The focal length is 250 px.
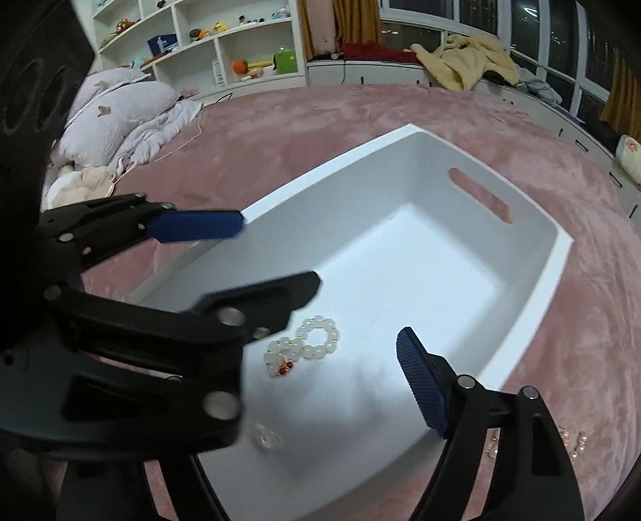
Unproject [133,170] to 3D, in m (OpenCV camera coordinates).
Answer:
(-0.441, -0.224, 0.421)

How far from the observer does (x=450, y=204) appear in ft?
0.734

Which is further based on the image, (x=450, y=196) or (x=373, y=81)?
(x=373, y=81)

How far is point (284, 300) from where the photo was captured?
3.44 inches

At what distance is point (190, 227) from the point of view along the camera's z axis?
119 millimetres

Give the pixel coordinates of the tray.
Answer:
(557, 264)

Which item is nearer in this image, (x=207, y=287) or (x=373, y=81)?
(x=207, y=287)

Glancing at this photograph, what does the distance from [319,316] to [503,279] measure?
192 millimetres

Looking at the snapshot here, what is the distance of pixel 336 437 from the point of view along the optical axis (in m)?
0.162

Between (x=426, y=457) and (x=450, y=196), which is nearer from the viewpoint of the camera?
(x=426, y=457)

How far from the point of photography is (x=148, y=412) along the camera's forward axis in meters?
0.036

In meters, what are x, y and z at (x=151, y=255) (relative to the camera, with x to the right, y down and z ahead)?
(-0.237, -0.015, 0.284)

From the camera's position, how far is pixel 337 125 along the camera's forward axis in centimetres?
40.4

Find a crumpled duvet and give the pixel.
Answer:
[119,116]

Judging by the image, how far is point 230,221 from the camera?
136 mm

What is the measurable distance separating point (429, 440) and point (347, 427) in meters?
0.105

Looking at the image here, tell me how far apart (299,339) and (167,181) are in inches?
14.33

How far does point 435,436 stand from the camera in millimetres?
80

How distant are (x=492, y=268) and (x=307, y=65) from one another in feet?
4.814
